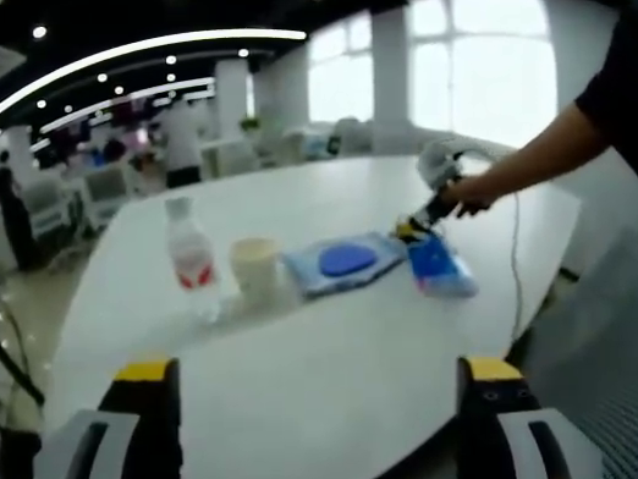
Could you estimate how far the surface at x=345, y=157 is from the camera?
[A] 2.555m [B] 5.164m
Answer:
A
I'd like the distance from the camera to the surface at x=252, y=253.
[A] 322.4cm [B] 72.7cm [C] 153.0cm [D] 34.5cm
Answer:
D
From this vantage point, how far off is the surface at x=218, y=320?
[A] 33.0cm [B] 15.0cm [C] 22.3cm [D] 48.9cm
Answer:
A
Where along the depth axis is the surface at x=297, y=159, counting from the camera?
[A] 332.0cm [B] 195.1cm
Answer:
A
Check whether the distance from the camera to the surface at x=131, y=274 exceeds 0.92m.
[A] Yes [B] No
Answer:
B
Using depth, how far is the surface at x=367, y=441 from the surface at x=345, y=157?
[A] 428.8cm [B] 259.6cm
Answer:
B
